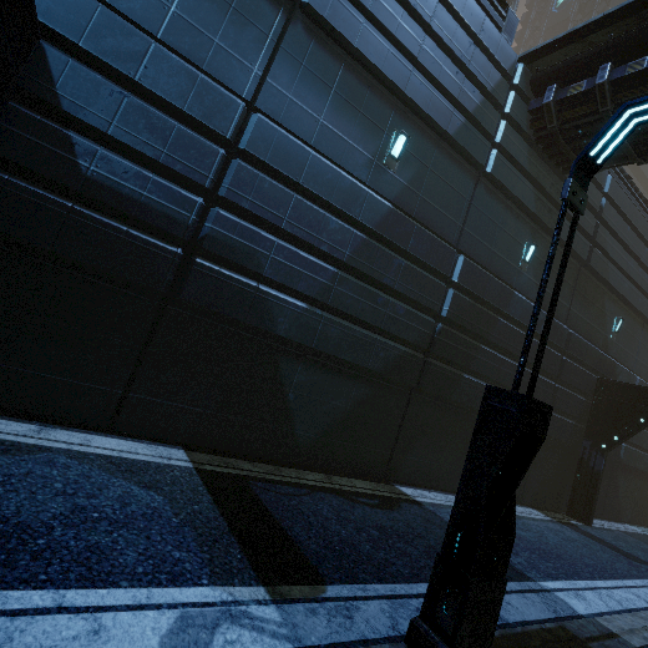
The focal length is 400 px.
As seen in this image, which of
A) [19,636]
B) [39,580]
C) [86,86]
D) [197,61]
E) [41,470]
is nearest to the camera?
[19,636]

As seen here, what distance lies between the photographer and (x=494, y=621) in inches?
146

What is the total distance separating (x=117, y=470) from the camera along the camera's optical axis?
17.8ft

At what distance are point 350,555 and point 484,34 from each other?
1187 centimetres

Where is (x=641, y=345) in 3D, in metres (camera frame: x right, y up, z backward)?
(13.58, -0.90, -16.39)

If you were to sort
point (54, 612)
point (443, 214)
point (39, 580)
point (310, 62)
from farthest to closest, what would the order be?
point (443, 214) → point (310, 62) → point (39, 580) → point (54, 612)

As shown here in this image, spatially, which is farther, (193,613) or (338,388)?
(338,388)

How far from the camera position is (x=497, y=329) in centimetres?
1096

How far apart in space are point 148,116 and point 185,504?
18.2ft

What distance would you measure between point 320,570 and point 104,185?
5893 mm

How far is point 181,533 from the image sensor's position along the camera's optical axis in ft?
14.6

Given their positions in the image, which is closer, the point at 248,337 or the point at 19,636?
the point at 19,636

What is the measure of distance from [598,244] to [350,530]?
1331 cm

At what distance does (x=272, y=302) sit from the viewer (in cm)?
746

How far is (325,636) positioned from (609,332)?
15898mm

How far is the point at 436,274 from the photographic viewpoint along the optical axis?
31.7 ft

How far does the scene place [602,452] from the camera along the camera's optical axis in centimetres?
1353

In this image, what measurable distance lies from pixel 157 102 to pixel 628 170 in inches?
1883

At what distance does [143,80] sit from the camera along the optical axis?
19.7 ft

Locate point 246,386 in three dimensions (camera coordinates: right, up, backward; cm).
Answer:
(-143, -114, -762)

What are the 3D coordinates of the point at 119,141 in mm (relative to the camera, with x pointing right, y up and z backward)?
(-3045, 2744, -5961)

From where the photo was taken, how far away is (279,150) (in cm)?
719

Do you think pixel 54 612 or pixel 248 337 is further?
pixel 248 337
